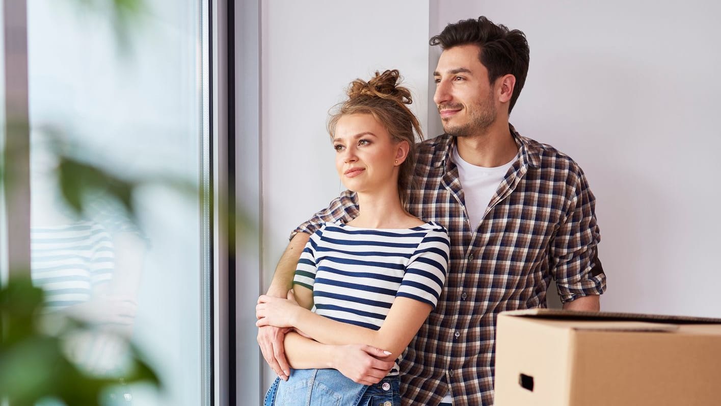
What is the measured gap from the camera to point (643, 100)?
1.70 metres

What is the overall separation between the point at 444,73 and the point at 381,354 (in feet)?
2.62

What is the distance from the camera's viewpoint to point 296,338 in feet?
4.14

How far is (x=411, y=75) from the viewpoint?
5.37ft

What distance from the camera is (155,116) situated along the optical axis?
1.10 metres

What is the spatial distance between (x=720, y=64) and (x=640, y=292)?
0.73m

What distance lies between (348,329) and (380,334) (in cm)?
7

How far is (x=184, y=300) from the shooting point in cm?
147

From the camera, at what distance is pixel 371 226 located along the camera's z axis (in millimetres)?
1362

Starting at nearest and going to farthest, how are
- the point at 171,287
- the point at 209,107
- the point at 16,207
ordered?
the point at 16,207 < the point at 171,287 < the point at 209,107

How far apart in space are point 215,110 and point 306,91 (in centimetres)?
28

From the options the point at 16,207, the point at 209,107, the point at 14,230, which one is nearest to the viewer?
the point at 16,207

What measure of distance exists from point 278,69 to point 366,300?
0.82 metres

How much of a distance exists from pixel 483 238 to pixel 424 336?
0.31 meters

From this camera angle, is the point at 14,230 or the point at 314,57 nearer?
the point at 14,230

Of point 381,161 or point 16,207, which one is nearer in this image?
point 16,207

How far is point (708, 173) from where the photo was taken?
1681mm

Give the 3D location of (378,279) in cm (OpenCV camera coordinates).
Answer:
(4, 18, 126)

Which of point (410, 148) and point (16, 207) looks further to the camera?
point (410, 148)

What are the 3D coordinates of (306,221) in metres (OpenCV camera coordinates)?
(-0.16, 0.05, 1.66)

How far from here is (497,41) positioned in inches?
59.8

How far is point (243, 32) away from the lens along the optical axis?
1.71 metres

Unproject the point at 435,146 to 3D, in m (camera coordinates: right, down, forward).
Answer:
(0.22, -0.16, 1.59)
